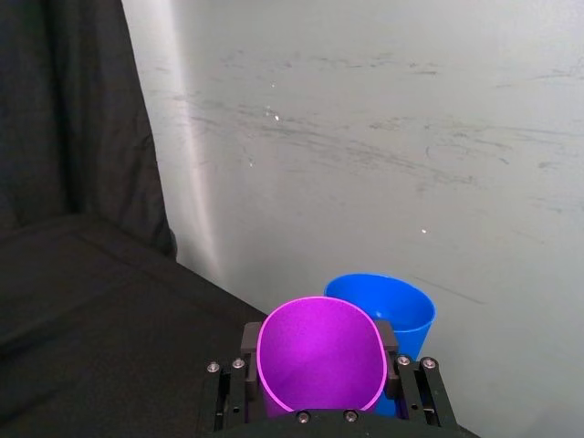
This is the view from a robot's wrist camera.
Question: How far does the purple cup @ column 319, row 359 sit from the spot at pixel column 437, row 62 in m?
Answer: 0.452 m

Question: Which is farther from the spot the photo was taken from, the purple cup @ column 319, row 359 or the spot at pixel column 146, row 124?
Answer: The spot at pixel column 146, row 124

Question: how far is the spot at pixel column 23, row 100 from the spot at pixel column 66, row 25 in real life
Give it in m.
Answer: 0.177 m

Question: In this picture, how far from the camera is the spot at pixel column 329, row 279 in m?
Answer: 0.765 m

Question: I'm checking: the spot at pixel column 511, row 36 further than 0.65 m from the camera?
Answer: No

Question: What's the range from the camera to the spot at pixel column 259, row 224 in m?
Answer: 0.862 m

